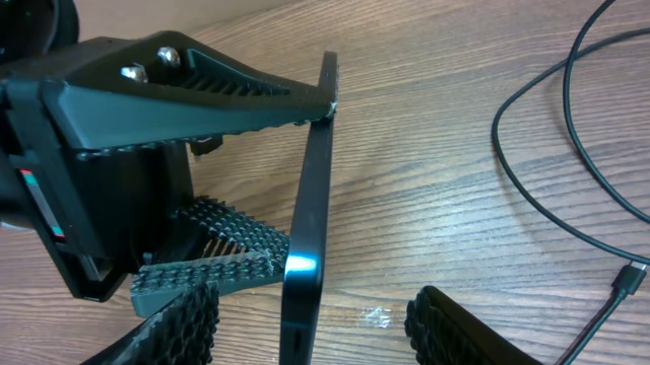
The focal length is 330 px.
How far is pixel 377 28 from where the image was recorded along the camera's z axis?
15.38 inches

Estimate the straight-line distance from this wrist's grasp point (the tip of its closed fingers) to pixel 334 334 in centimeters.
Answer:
22.8

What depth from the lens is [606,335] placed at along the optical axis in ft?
0.783

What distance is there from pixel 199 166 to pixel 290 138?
0.124 metres

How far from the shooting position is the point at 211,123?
9.7cm

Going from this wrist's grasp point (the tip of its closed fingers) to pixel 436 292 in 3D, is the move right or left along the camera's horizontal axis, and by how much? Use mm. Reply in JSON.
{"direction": "right", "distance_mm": 30}

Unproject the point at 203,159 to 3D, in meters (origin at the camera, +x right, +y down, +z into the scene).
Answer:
(-0.148, -0.027, 0.411)

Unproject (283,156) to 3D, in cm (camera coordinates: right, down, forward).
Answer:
(-4.3, -2.8, 37.5)

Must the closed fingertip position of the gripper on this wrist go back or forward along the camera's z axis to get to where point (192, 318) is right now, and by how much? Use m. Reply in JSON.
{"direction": "back", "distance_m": 0.021}

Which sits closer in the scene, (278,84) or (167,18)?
(278,84)

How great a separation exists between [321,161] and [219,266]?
0.085 metres

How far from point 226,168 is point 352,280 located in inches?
7.82

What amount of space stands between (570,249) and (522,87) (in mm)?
154

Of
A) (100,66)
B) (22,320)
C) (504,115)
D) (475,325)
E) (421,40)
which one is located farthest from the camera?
(22,320)

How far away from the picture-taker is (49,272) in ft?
1.419

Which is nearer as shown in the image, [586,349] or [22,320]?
[586,349]

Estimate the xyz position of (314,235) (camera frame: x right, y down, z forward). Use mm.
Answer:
(-2, 11, 69)

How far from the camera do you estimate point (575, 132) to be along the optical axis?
27.6cm

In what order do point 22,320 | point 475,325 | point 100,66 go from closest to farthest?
point 475,325 → point 100,66 → point 22,320

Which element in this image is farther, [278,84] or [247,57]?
[247,57]

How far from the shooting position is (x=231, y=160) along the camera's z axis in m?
0.397

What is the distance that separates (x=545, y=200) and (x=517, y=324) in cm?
10.6

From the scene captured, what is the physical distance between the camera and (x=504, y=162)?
29.1 cm

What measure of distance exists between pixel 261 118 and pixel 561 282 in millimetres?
278

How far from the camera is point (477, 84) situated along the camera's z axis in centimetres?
33.0

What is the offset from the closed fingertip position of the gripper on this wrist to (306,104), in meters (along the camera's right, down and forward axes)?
(-0.005, -0.059, 0.010)

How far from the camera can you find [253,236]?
16.5cm
